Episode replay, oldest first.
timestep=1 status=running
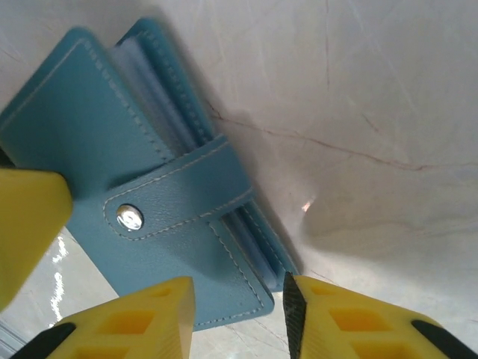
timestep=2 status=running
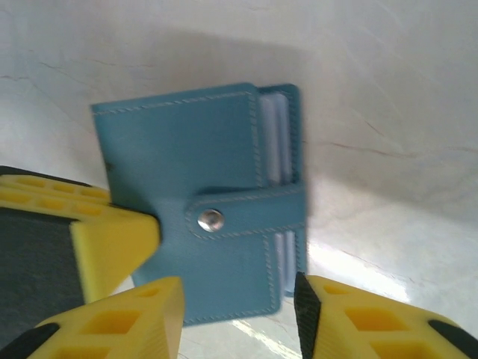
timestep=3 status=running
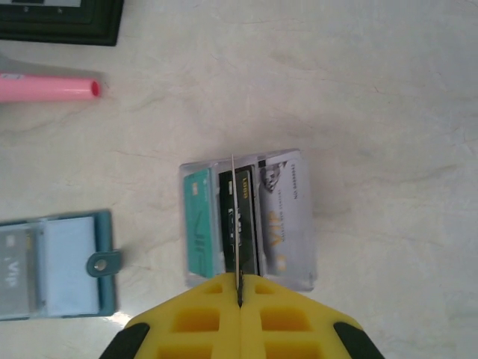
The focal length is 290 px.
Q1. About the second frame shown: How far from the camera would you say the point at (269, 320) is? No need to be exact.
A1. I'd estimate 162 mm.

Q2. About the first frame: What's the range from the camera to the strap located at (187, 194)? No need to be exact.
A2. Depth: 87 mm.

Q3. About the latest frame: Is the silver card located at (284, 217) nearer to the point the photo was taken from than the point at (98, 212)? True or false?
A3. True.

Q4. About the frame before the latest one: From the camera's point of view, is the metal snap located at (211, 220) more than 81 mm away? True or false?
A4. True.

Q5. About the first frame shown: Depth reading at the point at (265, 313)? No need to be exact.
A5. Roughly 100 mm from the viewpoint.

